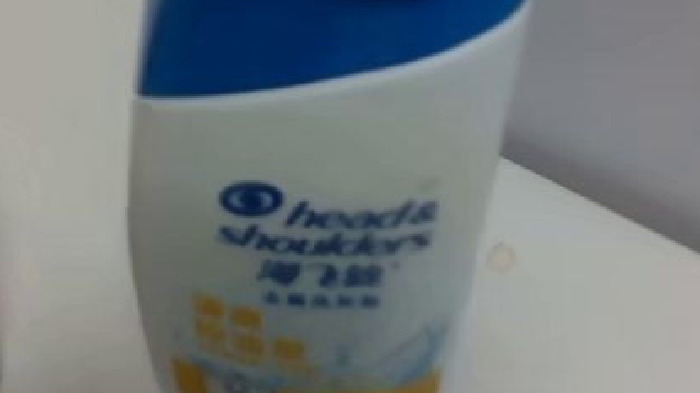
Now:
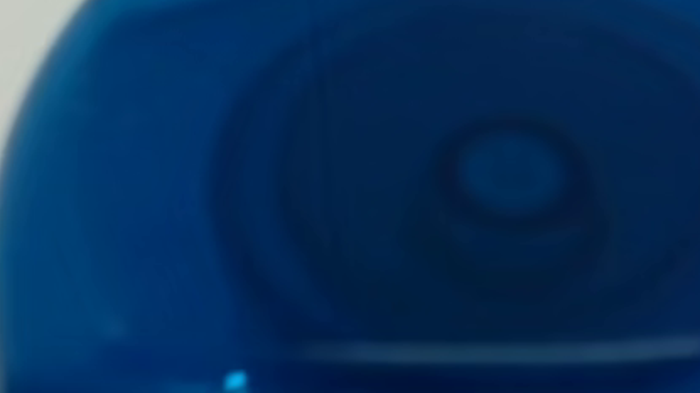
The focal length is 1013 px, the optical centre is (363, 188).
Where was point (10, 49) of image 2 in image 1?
out of view
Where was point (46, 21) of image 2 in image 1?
out of view
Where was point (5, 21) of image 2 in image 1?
out of view
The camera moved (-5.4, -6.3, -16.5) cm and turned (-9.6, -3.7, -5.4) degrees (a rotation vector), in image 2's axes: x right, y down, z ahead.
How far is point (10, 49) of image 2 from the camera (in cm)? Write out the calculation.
Same point in image 1: out of view, so can't triangulate
Depth by eye ≈ 53.3 cm
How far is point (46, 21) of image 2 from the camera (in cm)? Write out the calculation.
Same point in image 1: out of view, so can't triangulate
Depth by eye ≈ 54.5 cm
